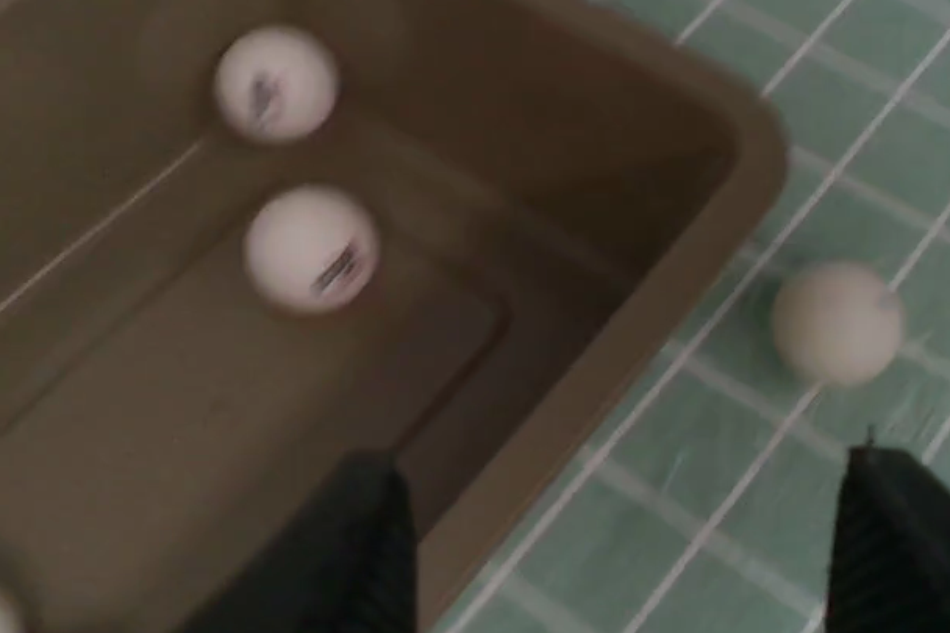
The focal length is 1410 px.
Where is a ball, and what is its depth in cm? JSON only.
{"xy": [835, 322], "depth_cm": 43.1}
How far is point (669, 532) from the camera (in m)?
0.43
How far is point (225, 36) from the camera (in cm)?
48.2
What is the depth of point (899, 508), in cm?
10.2
